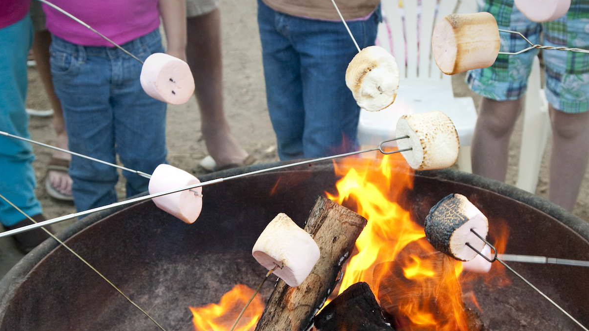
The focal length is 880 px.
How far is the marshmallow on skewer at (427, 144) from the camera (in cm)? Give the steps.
Opposite edges: (396, 141), (458, 141)
Physical span ≈ 4.9 cm
Span in pixels = 458 - 396 = 62 px
Depth = focal length * physical span / span in pixels = 880 * 4.9 / 62 = 69.5 cm
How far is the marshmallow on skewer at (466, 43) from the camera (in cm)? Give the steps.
Opposite edges: (431, 43), (500, 43)
Physical span ≈ 5.4 cm
Span in pixels = 500 - 431 = 69 px
Depth = focal length * physical span / span in pixels = 880 * 5.4 / 69 = 68.9 cm
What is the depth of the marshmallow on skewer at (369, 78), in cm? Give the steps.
Opposite edges: (372, 45), (372, 111)
Physical span ≈ 5.3 cm
Span in pixels = 111 - 45 = 66 px
Depth = focal length * physical span / span in pixels = 880 * 5.3 / 66 = 70.7 cm
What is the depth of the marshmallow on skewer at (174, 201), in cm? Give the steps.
Opposite edges: (149, 180), (201, 208)
Physical span ≈ 4.7 cm
Span in pixels = sqrt((201 - 149)^2 + (208 - 180)^2) = 59 px
Depth = focal length * physical span / span in pixels = 880 * 4.7 / 59 = 70.1 cm
